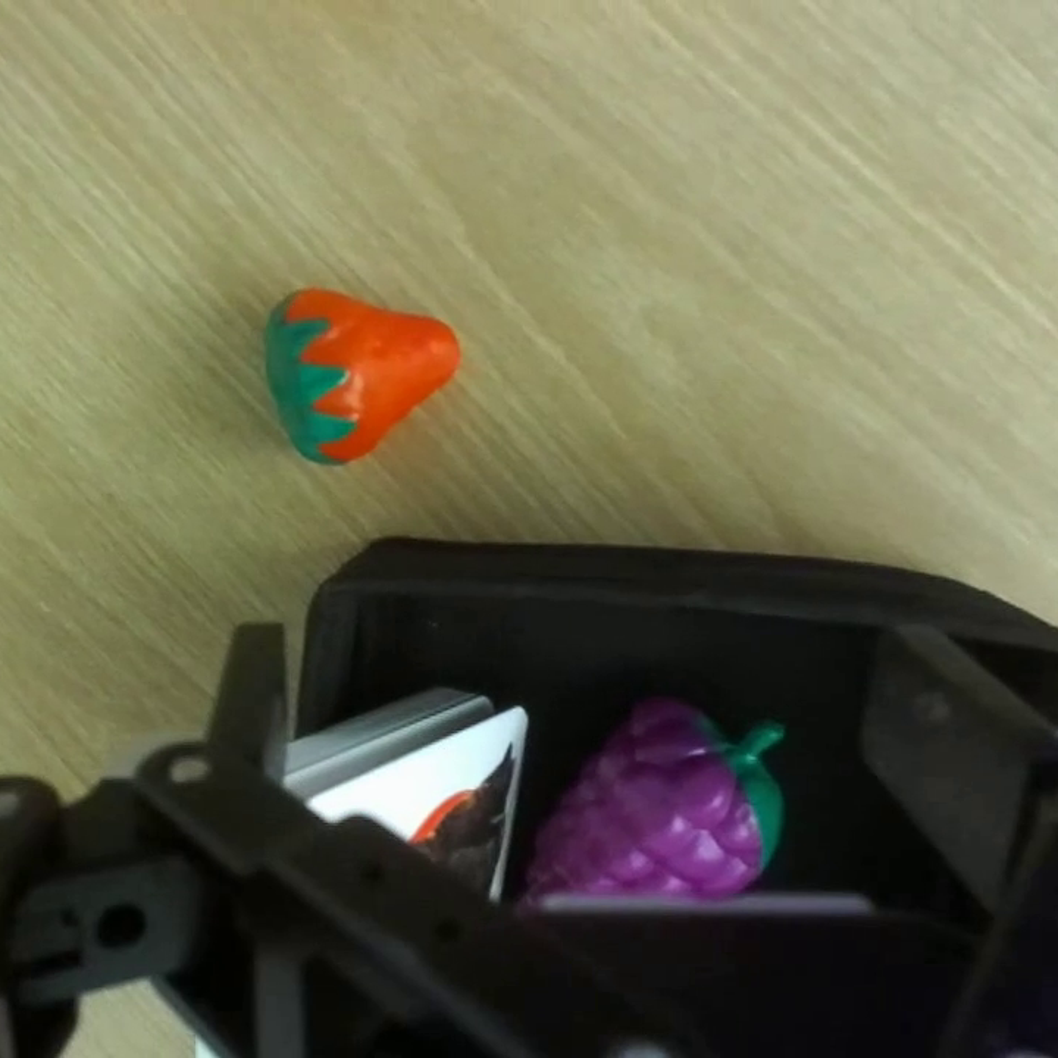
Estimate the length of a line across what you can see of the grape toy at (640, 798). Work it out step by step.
Actual span ≈ 5.5 cm
Endpoints: (560, 798), (782, 798)
Span in pixels = 782 − 560 = 222 px
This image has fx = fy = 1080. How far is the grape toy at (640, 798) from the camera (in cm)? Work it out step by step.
Distance from the camera = focal length × actual span / span in pixels = 1080 × 5.5 / 222 = 26.8 cm
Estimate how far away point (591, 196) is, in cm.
28.5
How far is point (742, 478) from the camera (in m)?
0.289
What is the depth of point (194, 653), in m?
0.324
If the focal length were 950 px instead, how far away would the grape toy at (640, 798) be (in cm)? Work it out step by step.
Distance from the camera = focal length × actual span / span in pixels = 950 × 5.5 / 222 = 23.5 cm
